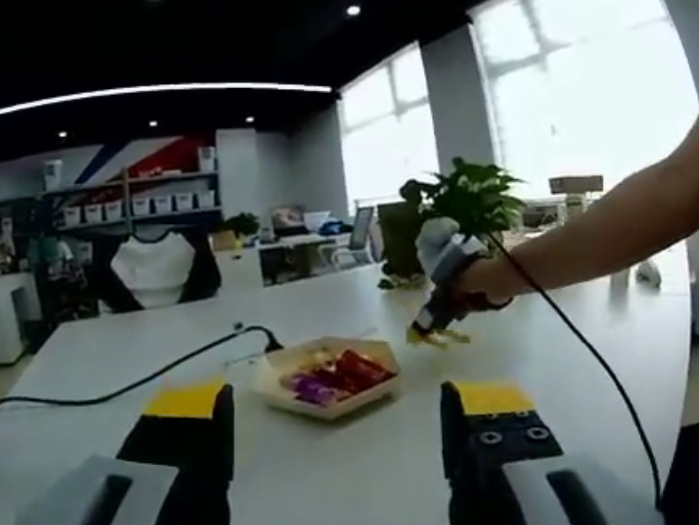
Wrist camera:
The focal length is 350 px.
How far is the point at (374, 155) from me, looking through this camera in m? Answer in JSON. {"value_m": 3.847}
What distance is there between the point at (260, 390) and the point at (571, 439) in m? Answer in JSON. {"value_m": 0.362}
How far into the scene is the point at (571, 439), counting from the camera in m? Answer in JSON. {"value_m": 0.253}
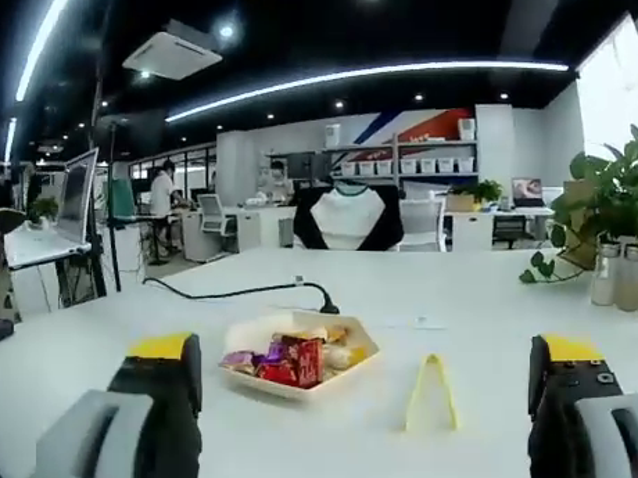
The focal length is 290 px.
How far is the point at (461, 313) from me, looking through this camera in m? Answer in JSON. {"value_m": 0.474}
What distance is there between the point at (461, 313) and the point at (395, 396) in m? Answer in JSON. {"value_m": 0.260}
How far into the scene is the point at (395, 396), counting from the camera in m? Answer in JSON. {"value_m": 0.286}
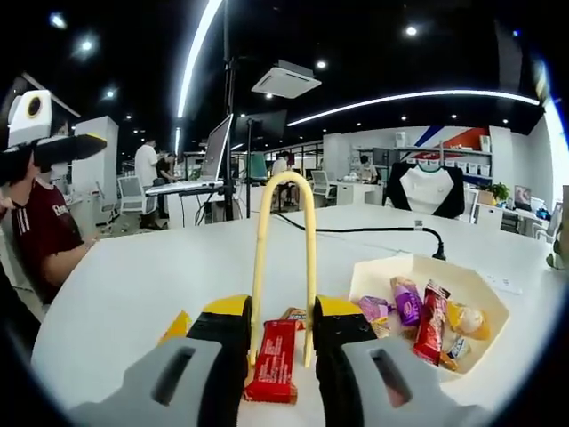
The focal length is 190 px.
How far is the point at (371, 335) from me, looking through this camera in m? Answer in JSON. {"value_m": 0.057}
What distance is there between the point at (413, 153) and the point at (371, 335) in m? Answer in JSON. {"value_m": 5.459}
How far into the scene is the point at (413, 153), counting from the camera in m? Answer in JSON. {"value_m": 3.929}
